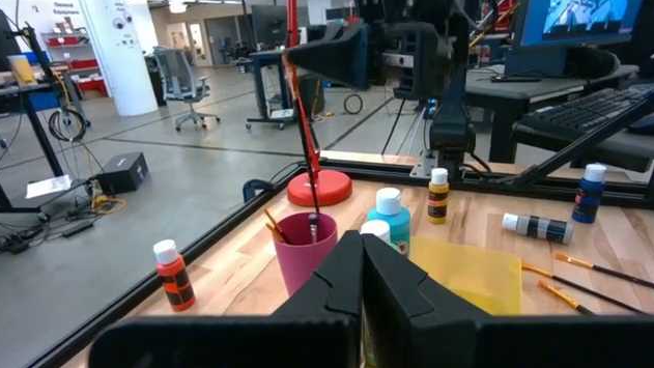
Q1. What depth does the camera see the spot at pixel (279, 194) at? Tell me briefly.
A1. Approximately 77 centimetres.

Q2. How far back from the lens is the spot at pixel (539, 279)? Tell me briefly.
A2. About 46 centimetres.

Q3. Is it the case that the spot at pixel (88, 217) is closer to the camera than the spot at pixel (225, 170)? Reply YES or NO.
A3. YES

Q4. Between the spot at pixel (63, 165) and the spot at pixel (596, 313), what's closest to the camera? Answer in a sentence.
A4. Pretty sure it's the spot at pixel (596, 313).

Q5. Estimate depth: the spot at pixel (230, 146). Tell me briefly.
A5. Around 389 centimetres.

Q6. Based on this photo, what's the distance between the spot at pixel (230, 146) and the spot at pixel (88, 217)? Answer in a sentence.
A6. It comes to 164 centimetres.

